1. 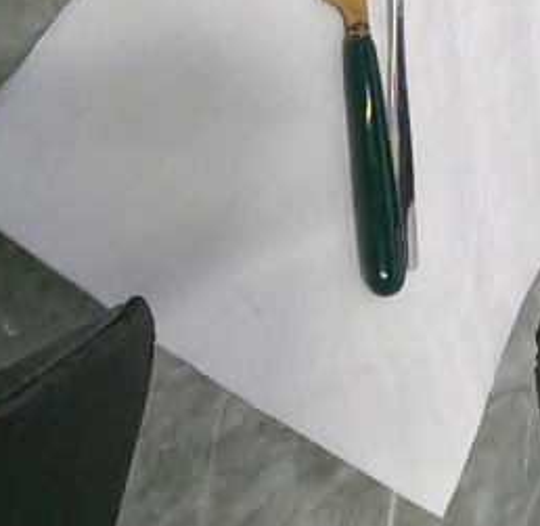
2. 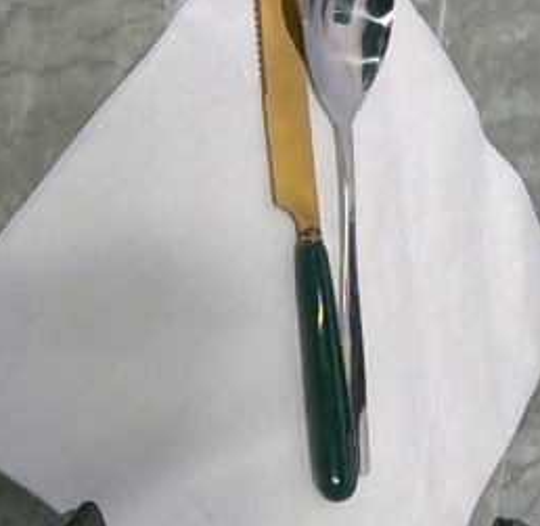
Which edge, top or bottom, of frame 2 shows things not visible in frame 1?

top

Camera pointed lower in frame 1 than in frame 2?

yes

